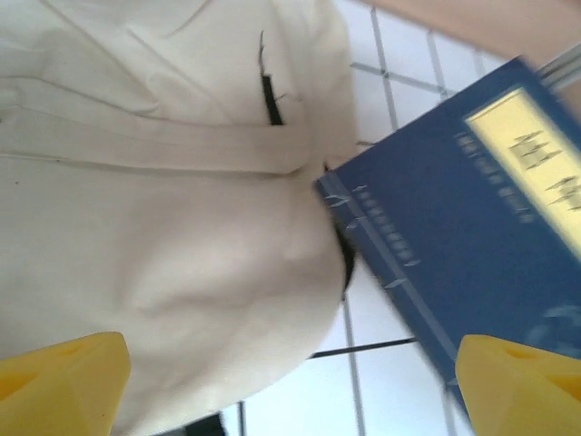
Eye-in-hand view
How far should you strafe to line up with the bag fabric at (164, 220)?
left: 0.09 meters
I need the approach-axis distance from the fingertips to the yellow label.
0.11 meters
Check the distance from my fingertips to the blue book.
0.13 meters
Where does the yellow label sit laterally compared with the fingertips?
right: 0.12 meters
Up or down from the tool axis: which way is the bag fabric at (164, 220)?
down
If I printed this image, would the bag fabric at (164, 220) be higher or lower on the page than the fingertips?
higher
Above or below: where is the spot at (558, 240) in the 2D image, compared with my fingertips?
above
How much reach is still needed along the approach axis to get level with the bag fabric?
0.16 meters
